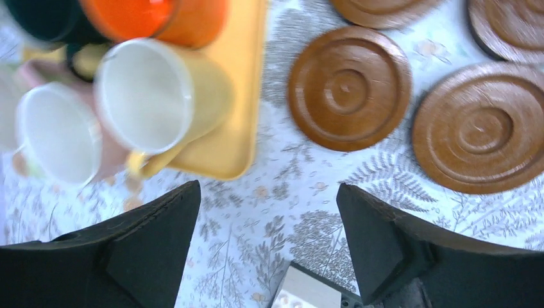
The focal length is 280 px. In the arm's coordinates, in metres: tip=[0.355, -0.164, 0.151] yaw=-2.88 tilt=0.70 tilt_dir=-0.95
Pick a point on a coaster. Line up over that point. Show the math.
Coaster: at (350, 80)
Going straight down, the gripper lands at: (309, 145)
Gap right in the picture: about 0.037 m
Gap up in the picture: about 0.064 m
Picture right, in the arm's axes = (cos(yaw), sin(yaw)) = (cos(-2.88), sin(-2.88)) = (-0.966, -0.259)
Picture up, in the arm's axes = (-sin(yaw), cos(yaw)) = (0.259, -0.966)
Move = gap right * picture right + gap up * picture up = 0.037 * (-0.966, -0.259) + 0.064 * (0.259, -0.966) = (-0.019, -0.071) m
New position = tip + move = (0.355, -0.164) + (-0.019, -0.071) = (0.336, -0.235) m
Distance to move = sqrt((-0.019)^2 + (-0.071)^2) = 0.073 m
Lined up before moving (within 0.02 m)? 0.073 >= 0.02, so no
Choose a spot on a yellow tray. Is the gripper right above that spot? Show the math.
Yellow tray: at (218, 156)
Going straight down, the gripper lands at: (309, 145)
Gap right in the picture: about -0.101 m
Gap up in the picture: about -0.017 m
Picture right, in the arm's axes = (cos(yaw), sin(yaw)) = (cos(-2.88), sin(-2.88)) = (-0.966, -0.259)
Picture up, in the arm's axes = (-sin(yaw), cos(yaw)) = (0.259, -0.966)
Move = gap right * picture right + gap up * picture up = -0.101 * (-0.966, -0.259) + (-0.017) * (0.259, -0.966) = (0.093, 0.043) m
New position = tip + move = (0.355, -0.164) + (0.093, 0.043) = (0.448, -0.121) m
Distance to move = sqrt(0.093^2 + 0.043^2) = 0.102 m
Lined up (within 0.02 m)? 0.102 >= 0.02, so no
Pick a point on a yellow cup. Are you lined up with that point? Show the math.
Yellow cup: at (163, 88)
Going straight down, the gripper lands at: (309, 145)
Gap right in the picture: about -0.134 m
Gap up in the picture: about 0.057 m
Picture right, in the arm's axes = (cos(yaw), sin(yaw)) = (cos(-2.88), sin(-2.88)) = (-0.966, -0.259)
Picture up, in the arm's axes = (-sin(yaw), cos(yaw)) = (0.259, -0.966)
Move = gap right * picture right + gap up * picture up = -0.134 * (-0.966, -0.259) + 0.057 * (0.259, -0.966) = (0.144, -0.020) m
New position = tip + move = (0.355, -0.164) + (0.144, -0.020) = (0.499, -0.184) m
Distance to move = sqrt(0.144^2 + (-0.020)^2) = 0.145 m
Lined up (within 0.02 m)? 0.145 >= 0.02, so no
